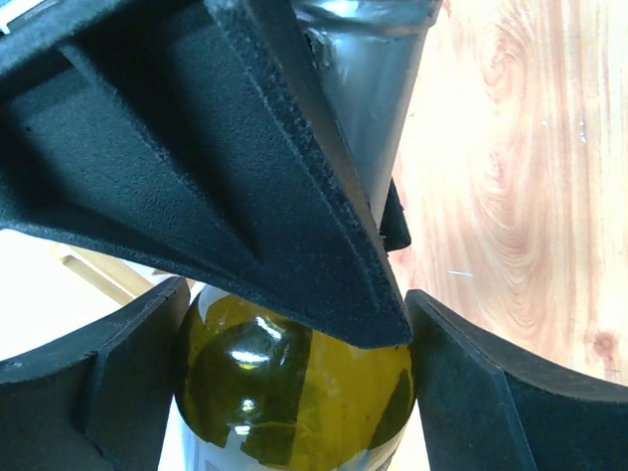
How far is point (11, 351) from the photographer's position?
573 millimetres

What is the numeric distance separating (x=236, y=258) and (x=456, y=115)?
0.955 ft

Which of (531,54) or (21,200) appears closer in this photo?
(21,200)

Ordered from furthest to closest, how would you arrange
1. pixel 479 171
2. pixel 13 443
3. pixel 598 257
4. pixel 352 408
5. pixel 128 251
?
1. pixel 479 171
2. pixel 598 257
3. pixel 352 408
4. pixel 128 251
5. pixel 13 443

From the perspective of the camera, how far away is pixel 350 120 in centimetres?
7.3

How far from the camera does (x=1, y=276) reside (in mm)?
568

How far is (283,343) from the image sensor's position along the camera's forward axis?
0.347ft

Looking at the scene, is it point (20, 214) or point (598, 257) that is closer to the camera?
point (20, 214)

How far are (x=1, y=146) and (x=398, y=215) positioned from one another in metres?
0.090

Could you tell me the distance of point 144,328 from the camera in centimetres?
10.0

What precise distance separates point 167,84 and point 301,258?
3.7cm

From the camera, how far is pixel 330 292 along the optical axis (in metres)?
0.083

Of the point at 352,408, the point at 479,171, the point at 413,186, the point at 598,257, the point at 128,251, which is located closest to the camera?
the point at 128,251

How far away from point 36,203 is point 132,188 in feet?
0.058

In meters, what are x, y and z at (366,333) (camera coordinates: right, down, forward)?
(0.011, 0.020, 0.088)

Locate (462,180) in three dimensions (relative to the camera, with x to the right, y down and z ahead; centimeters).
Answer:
(11.3, -4.2, 33.0)

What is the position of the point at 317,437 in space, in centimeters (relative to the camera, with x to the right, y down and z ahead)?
(0.1, 5.0, 10.6)

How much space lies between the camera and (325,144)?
6.0 cm

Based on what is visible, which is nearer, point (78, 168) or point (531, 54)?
point (78, 168)

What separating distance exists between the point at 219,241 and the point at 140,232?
16 mm

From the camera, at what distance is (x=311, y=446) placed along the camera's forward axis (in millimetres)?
105

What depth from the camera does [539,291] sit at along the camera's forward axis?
0.962ft

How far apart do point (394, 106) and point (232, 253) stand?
0.039 metres
